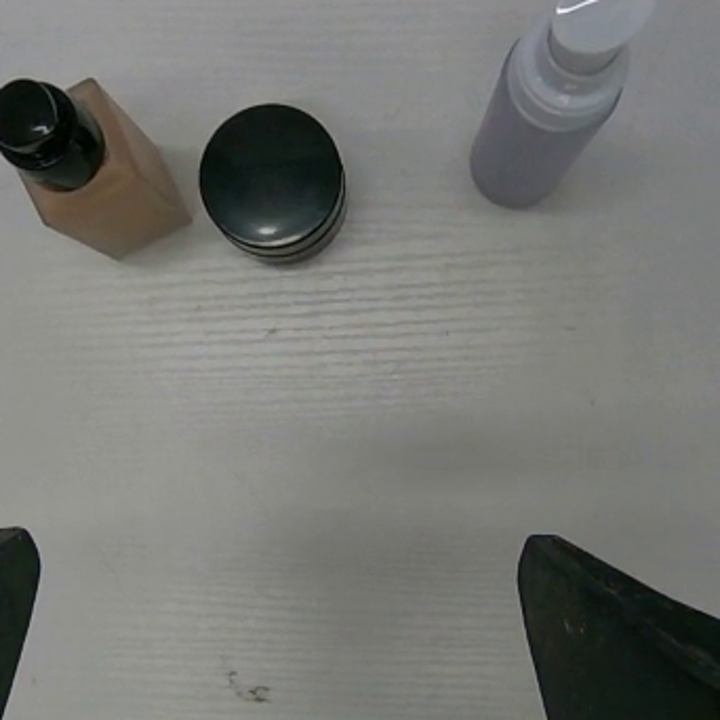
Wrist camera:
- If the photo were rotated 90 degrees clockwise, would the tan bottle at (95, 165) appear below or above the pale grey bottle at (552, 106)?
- above
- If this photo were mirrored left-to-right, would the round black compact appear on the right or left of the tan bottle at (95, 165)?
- left
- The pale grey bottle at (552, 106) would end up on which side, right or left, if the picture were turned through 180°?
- left
